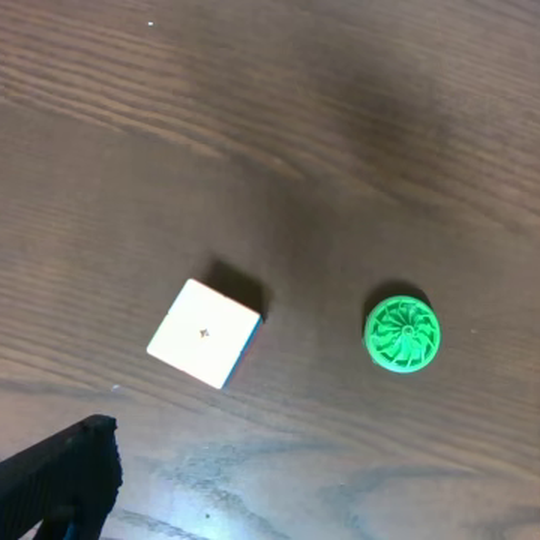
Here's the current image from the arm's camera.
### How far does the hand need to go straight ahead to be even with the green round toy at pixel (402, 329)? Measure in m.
About 0.208 m.

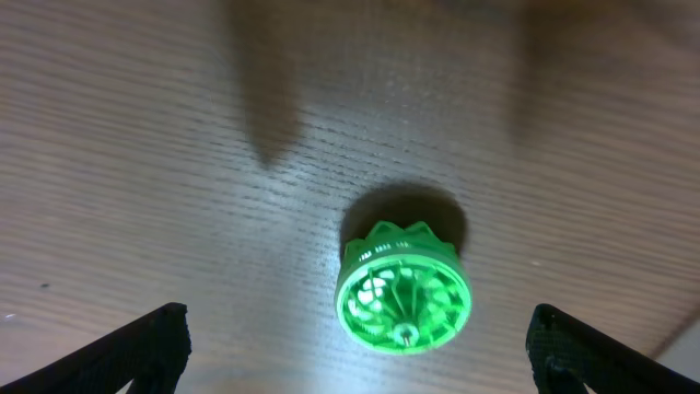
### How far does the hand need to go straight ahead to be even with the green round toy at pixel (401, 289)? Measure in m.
About 0.028 m.

